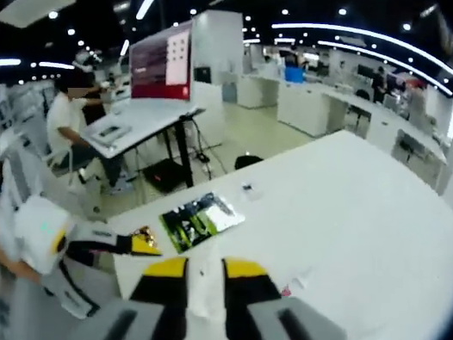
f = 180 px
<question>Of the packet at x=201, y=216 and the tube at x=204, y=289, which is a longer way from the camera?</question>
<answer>the packet</answer>
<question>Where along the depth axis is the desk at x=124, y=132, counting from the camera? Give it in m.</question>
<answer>approx. 0.367 meters</answer>
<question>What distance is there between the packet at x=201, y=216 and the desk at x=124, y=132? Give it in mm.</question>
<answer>approx. 257 millimeters</answer>
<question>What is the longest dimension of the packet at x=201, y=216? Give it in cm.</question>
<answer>approx. 15.1 centimeters</answer>
